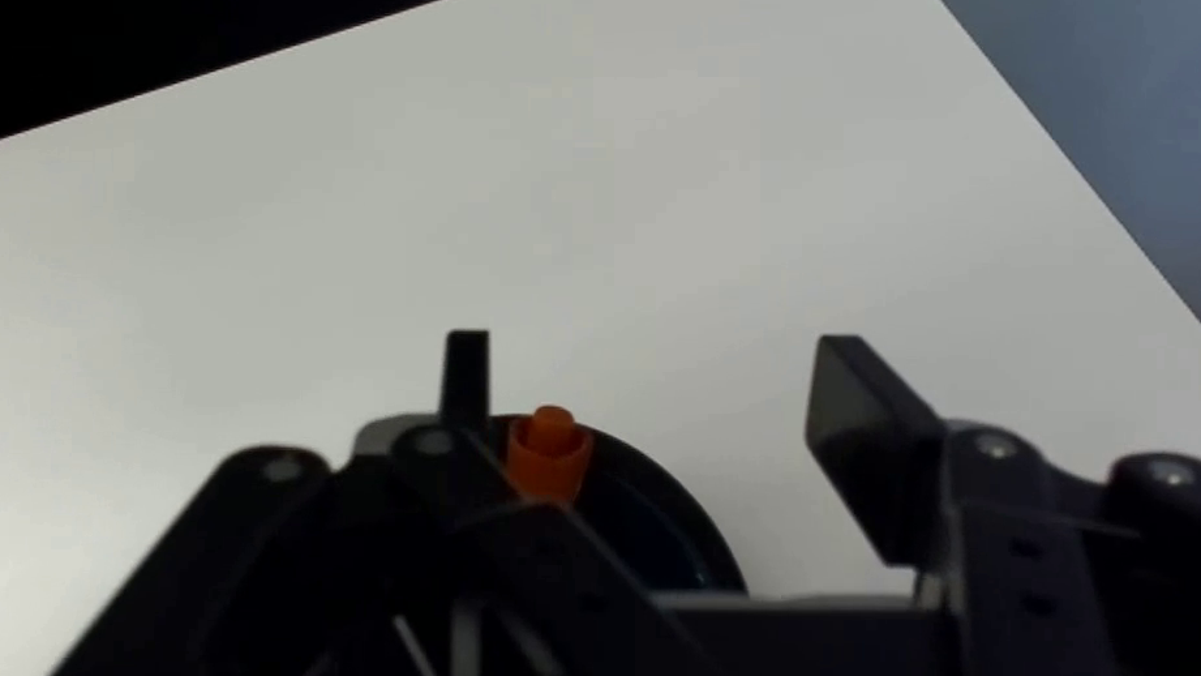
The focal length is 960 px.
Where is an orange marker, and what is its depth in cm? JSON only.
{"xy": [552, 443], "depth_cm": 20.7}
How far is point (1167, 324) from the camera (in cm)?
36.8
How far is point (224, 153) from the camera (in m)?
0.345
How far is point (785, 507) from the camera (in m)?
0.321
